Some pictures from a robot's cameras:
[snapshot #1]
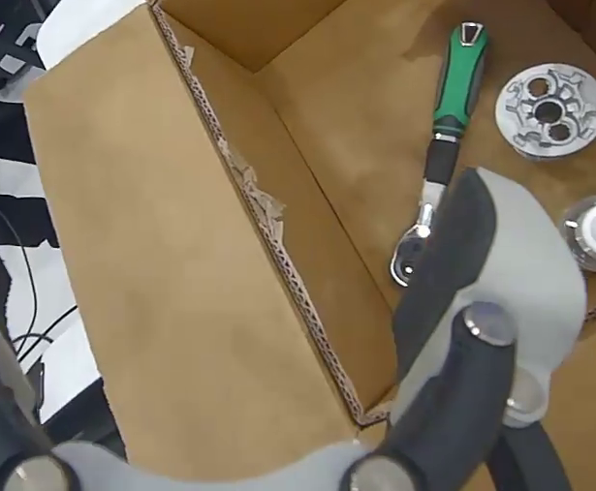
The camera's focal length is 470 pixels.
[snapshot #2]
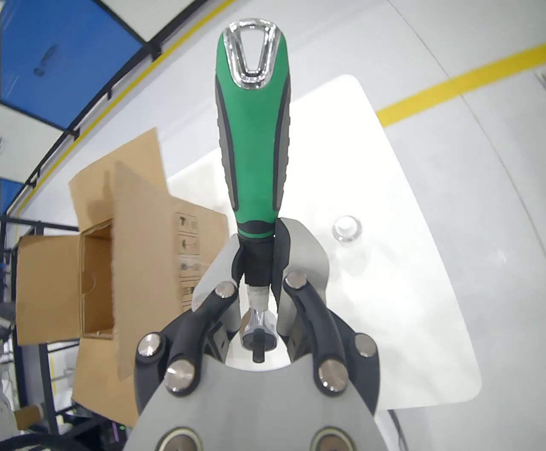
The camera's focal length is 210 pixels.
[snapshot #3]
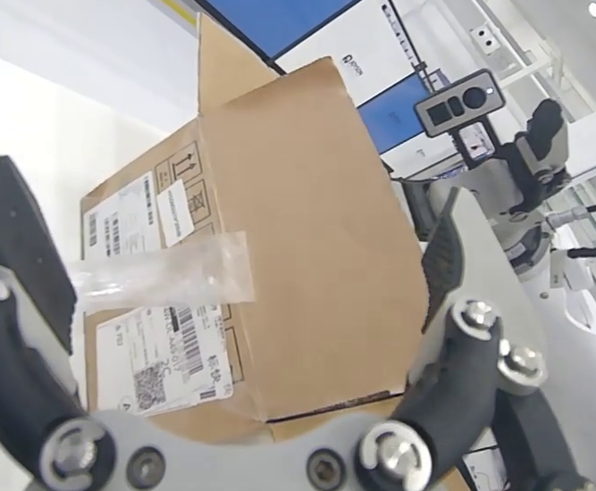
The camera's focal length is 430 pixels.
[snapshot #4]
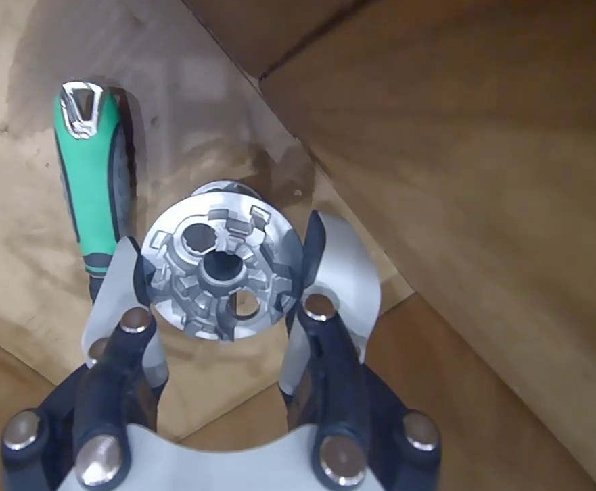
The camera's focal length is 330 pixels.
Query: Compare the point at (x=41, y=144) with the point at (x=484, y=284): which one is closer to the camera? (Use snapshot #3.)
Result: The point at (x=484, y=284).
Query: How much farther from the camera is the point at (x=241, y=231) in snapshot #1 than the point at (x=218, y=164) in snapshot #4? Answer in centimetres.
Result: 11 centimeters.
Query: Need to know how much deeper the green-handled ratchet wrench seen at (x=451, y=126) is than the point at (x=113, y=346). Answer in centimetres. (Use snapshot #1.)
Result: 8 centimeters.
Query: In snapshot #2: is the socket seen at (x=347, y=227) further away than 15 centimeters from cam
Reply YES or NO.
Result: YES.
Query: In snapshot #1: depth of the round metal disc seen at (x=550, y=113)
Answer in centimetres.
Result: 30 centimeters.
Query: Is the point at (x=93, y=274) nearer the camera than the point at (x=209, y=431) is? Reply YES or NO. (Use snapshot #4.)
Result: YES.
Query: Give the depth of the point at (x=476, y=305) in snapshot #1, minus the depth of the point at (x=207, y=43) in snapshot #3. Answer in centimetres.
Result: -29 centimeters.
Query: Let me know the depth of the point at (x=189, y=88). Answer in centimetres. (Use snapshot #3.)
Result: 217 centimeters.
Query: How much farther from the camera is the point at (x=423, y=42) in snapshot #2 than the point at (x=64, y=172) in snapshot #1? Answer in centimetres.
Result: 67 centimeters.
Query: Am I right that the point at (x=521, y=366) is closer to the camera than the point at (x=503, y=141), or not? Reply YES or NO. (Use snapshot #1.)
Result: YES.
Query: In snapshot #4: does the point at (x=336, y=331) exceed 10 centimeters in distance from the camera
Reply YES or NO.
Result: NO.
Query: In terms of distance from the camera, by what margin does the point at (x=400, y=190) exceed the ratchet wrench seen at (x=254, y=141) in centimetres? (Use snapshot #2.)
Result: 26 centimeters.
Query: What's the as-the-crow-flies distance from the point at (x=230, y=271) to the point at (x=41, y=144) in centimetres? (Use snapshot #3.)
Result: 25 centimeters.
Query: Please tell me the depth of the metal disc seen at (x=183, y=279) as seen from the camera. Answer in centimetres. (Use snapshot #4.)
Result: 11 centimeters.
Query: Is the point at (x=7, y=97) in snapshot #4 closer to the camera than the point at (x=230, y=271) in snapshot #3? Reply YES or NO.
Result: YES.
